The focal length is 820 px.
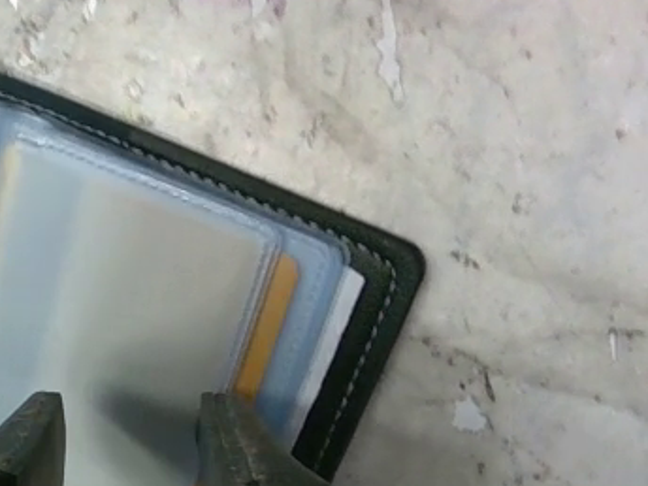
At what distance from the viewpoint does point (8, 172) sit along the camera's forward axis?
0.503ft

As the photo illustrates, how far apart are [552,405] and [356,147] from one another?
5.2 centimetres

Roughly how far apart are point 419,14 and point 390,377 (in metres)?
0.060

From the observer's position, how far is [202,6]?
142mm

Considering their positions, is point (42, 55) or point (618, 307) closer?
point (618, 307)

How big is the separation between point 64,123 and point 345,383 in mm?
72

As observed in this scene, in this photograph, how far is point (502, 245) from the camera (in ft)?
0.442

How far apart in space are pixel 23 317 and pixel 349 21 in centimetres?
8.5

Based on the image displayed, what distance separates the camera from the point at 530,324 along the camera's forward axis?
136 millimetres

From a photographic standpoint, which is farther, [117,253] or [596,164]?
[117,253]

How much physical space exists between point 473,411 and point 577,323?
0.022 metres

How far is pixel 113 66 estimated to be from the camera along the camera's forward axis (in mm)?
150

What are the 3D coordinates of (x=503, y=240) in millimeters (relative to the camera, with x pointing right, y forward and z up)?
(27, 134, 0)

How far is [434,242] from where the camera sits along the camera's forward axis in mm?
138

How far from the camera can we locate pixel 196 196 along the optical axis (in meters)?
0.145

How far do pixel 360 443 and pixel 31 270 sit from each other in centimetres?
7.2

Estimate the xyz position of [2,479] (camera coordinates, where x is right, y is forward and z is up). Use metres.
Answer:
(-0.039, 0.092, -0.029)

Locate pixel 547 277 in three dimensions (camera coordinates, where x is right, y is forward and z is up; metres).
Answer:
(0.033, 0.134, -0.006)

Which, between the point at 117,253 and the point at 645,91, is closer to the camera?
the point at 645,91

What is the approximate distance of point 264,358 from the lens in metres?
0.146

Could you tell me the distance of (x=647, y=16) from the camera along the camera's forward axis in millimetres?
122
